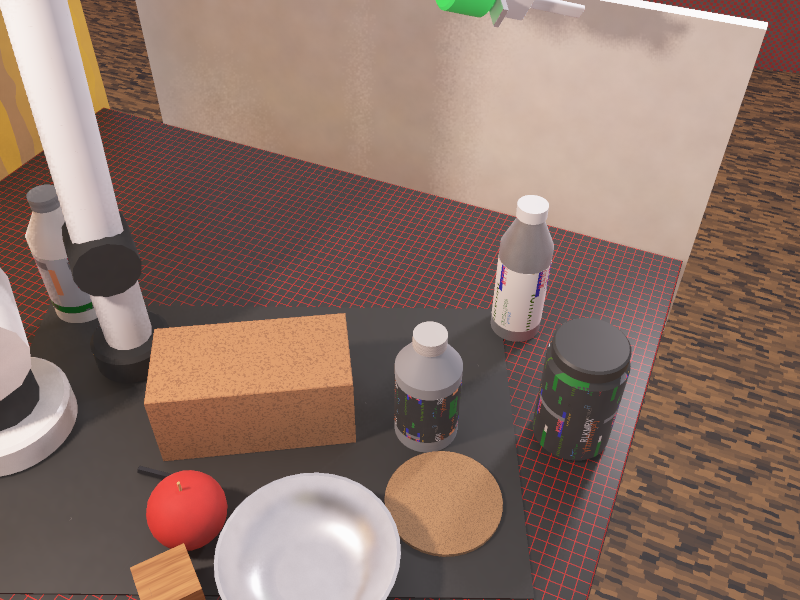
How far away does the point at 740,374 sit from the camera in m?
2.03

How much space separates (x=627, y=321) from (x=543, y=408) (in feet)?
0.69

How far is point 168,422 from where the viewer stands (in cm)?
69.1

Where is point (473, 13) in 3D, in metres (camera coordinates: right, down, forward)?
(0.069, -0.268, 0.737)

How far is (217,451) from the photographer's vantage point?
2.388 feet

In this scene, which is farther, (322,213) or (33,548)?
(322,213)

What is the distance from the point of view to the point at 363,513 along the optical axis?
2.180ft

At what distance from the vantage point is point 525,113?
3.495 feet

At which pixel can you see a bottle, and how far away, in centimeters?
(523,272), 77.5 centimeters

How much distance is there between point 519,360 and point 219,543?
0.36 metres

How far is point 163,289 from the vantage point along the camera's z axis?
35.46 inches

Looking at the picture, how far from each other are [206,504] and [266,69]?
0.77m

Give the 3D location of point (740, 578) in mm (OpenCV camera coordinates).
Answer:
(703, 575, 1627)

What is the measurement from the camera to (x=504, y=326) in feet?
2.73

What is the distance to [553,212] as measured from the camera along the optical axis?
1.15 meters

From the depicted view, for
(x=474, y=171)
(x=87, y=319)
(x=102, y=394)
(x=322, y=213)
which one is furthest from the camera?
(x=474, y=171)

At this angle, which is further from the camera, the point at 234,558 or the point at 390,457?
the point at 390,457

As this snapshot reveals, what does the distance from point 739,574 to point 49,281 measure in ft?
4.81
